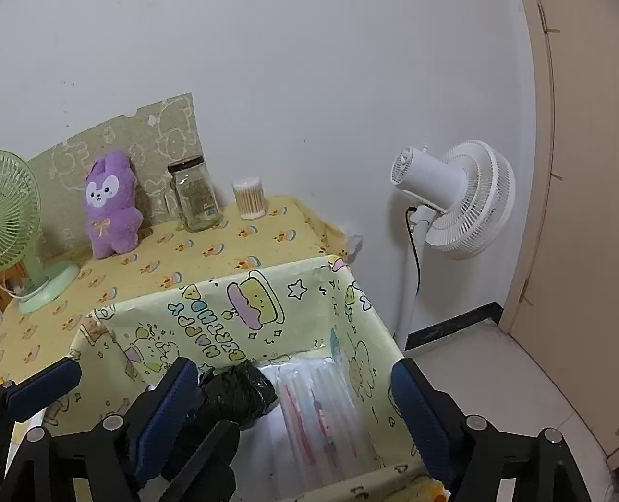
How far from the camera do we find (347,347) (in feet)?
0.592

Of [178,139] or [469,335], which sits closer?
[178,139]

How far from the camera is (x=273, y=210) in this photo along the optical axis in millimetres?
593

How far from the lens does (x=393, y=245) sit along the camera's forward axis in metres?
0.847

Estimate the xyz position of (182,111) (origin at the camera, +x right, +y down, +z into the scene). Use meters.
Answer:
(-0.268, -0.312, 0.552)

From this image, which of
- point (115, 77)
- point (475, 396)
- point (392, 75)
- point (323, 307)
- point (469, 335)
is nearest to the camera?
point (323, 307)

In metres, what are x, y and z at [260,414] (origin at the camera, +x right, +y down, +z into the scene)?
(-0.034, 0.118, 0.188)

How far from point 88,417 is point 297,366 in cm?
16.5

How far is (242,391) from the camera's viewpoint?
0.601 ft

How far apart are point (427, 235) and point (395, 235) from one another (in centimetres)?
17.7

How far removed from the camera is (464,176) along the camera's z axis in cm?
58.0

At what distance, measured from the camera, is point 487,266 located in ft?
3.325

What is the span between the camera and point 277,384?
211 millimetres

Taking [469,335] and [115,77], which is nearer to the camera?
[115,77]

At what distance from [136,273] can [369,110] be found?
61.7cm

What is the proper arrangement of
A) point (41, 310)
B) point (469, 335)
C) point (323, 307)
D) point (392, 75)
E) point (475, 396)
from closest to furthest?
point (323, 307) → point (41, 310) → point (392, 75) → point (475, 396) → point (469, 335)

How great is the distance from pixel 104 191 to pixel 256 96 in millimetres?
379

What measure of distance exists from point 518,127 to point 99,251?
1.257 m

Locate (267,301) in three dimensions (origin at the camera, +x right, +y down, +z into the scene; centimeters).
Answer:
(-2.9, 3.5, 20.3)

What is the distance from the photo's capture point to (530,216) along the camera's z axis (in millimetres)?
881

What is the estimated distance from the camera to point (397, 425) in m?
0.115

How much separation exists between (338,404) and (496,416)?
39.49 inches
